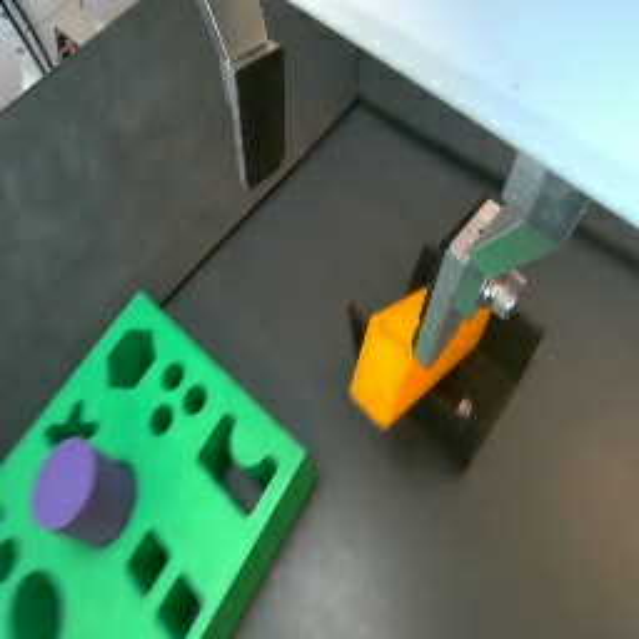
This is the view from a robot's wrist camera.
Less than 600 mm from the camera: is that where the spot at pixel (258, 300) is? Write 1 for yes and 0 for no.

1

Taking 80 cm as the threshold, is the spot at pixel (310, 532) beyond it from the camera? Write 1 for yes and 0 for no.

0

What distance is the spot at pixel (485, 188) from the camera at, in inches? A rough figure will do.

17

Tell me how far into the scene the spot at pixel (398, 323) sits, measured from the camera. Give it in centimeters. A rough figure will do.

24

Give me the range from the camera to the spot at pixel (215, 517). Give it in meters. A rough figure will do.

0.30

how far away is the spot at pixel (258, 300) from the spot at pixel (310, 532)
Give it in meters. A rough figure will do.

0.19

